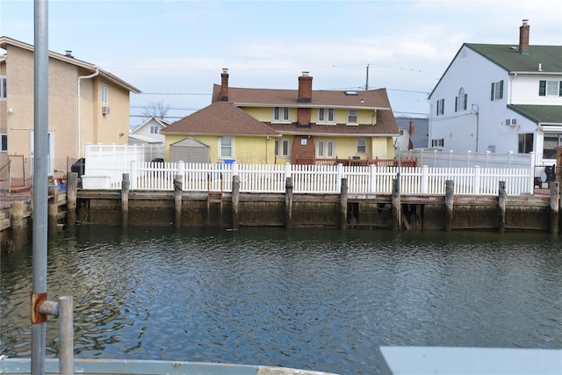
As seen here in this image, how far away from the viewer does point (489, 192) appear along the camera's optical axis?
79.3 ft

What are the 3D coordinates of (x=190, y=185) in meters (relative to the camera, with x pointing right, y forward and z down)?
(-3.73, 23.48, -0.07)

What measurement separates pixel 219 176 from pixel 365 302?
39.9 feet

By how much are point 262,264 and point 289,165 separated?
24.1 feet

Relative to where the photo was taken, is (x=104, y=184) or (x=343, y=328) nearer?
(x=343, y=328)

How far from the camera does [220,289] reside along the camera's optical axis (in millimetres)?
13828

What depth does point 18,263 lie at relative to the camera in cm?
1606

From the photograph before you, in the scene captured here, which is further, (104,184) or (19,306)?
(104,184)

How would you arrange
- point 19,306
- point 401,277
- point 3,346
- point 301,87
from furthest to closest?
1. point 301,87
2. point 401,277
3. point 19,306
4. point 3,346

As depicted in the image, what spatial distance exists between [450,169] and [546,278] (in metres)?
9.84

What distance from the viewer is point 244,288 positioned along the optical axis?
13953 mm

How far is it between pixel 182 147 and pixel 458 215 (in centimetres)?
1450

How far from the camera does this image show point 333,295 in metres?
13.5

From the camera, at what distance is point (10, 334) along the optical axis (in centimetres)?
1022

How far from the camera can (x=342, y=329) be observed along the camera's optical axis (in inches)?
434

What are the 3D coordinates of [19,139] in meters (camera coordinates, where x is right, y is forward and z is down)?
(-12.67, 27.72, -2.34)

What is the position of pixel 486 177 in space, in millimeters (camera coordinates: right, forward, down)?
(8632, 24062, -407)

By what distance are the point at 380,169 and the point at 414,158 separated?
51.2ft

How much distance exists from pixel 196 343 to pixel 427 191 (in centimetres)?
1570

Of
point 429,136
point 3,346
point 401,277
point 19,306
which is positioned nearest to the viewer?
point 3,346

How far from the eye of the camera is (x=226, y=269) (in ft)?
52.2

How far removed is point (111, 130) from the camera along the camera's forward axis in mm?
33406

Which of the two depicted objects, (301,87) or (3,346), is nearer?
(3,346)
